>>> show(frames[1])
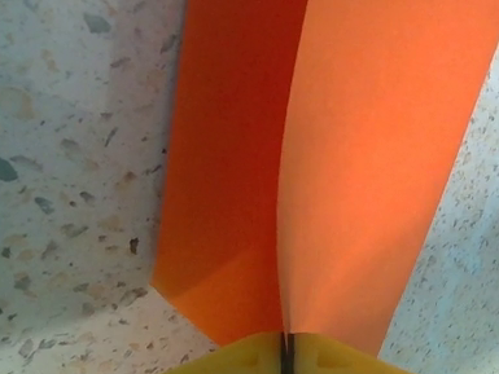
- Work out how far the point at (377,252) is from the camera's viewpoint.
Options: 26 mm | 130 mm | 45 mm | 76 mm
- 130 mm
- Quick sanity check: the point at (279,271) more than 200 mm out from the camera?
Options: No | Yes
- No
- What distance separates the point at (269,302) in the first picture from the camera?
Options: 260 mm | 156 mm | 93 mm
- 93 mm
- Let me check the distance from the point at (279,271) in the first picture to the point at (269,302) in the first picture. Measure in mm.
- 7 mm
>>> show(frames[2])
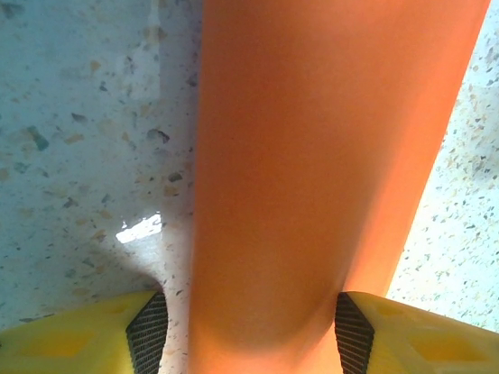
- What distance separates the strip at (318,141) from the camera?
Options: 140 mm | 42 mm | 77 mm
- 77 mm
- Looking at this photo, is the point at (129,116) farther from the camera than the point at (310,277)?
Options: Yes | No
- No
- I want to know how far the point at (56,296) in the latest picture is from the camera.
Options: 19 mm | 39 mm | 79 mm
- 79 mm
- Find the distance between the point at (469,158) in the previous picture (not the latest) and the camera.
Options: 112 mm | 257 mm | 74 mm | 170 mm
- 170 mm
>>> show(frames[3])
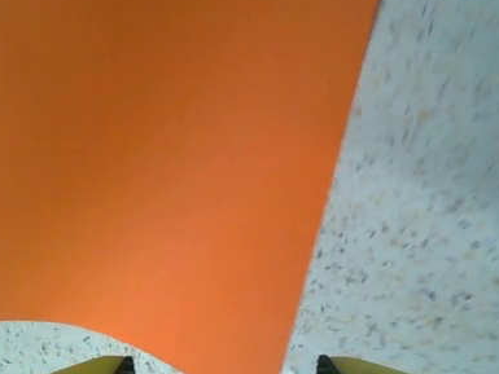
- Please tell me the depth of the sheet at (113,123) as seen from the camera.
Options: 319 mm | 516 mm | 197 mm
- 197 mm
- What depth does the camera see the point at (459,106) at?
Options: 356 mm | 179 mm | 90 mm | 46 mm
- 179 mm
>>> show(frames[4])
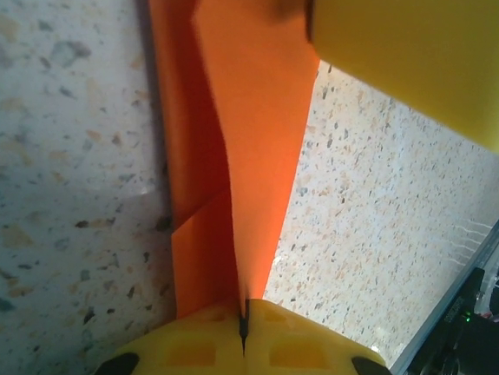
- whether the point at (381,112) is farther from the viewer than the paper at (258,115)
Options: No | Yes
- Yes
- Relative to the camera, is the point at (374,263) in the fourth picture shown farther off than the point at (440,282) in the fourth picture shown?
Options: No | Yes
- No
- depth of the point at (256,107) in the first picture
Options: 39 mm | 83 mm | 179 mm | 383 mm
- 83 mm
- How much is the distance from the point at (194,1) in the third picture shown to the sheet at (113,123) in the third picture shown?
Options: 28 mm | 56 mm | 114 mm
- 56 mm
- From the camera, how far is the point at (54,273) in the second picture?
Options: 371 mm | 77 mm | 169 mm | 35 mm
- 77 mm
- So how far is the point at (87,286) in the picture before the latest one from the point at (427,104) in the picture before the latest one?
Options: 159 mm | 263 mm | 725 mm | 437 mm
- 159 mm
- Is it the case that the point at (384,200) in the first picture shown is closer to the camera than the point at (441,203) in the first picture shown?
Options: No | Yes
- Yes
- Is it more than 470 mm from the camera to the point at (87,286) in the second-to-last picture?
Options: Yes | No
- No
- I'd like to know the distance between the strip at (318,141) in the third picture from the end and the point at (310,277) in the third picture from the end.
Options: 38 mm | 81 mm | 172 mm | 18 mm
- 38 mm
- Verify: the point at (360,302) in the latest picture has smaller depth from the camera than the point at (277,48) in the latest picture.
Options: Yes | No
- No
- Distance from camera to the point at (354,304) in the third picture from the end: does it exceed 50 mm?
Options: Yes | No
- Yes
